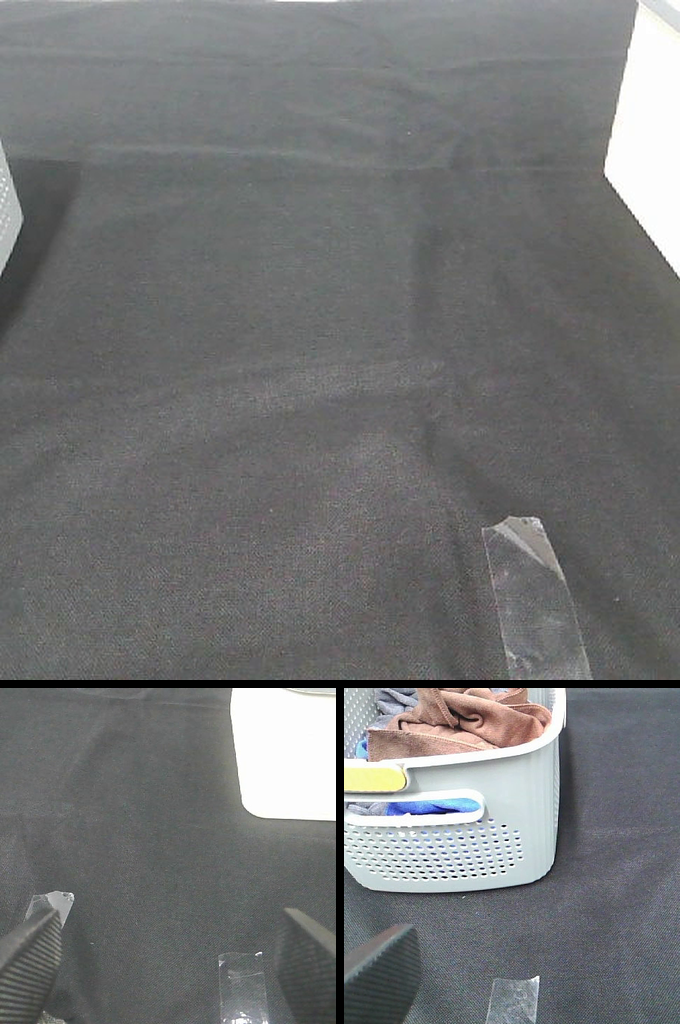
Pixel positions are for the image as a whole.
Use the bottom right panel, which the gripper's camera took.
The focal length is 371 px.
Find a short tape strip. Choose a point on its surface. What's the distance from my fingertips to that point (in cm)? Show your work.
Where the fingertips would meet: at (566, 950), depth ≈ 12.1 cm
Short tape strip: at (514, 1008), depth ≈ 34.3 cm
Forward = object depth − fingertip depth = 34.3 − 12.1 = 22.2 cm
Right of the fingertips ≈ -4.8 cm
Down from the fingertips ≈ 11.2 cm
Straight-line distance = √(forward² + right² + down²) = √(22.2² + (-4.8)² + 11.2²) = 25.3 cm
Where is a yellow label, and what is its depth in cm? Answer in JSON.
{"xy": [365, 777], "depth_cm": 27.3}
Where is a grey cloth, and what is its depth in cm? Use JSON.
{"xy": [398, 700], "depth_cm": 53.7}
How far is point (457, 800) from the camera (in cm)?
32.5
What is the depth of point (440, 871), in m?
0.385
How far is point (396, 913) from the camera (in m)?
0.408
